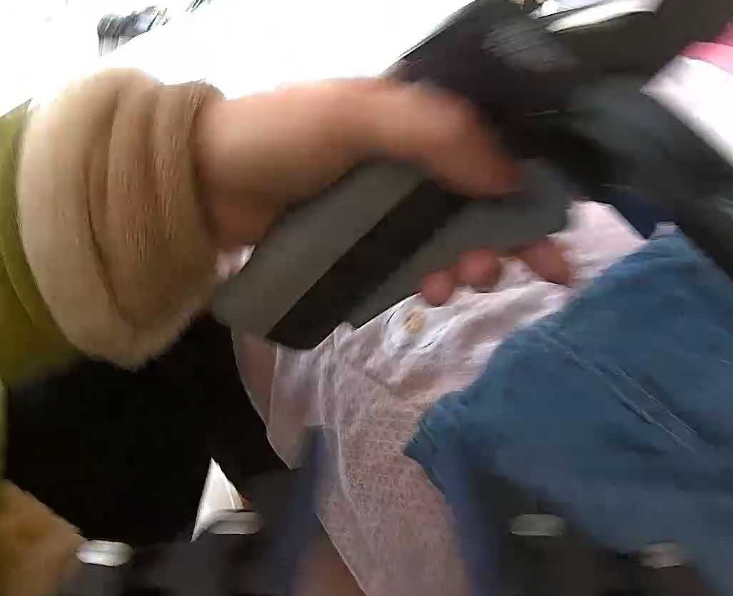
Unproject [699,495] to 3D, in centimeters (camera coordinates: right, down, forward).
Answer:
(11.0, 6.3, 10.2)

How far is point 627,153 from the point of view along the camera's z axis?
0.271 ft

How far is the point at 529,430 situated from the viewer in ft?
0.452

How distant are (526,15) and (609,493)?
0.453 ft

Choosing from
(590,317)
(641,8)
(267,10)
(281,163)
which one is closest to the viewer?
(641,8)

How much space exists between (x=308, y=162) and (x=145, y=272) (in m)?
0.062

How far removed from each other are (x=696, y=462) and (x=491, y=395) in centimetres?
8.1

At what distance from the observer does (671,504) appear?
0.104 meters

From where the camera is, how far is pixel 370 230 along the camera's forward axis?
0.419 ft

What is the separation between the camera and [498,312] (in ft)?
0.647

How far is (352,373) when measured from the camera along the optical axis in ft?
0.675

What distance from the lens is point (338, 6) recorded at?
50.70 inches

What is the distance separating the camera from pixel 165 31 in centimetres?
110.1

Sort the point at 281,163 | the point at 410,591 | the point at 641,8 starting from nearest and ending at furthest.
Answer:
the point at 641,8 < the point at 281,163 < the point at 410,591

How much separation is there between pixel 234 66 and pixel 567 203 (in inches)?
54.45

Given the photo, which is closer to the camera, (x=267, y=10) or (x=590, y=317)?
(x=590, y=317)

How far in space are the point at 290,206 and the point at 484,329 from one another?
0.106 metres

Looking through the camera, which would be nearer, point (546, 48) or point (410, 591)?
point (546, 48)

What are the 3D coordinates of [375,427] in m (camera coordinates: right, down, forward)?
(0.004, 0.056, 0.184)

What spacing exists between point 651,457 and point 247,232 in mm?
154

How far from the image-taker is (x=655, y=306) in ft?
0.497

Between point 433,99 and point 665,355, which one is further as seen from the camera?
point 665,355

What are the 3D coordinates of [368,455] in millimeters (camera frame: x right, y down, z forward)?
(1, 67, 179)
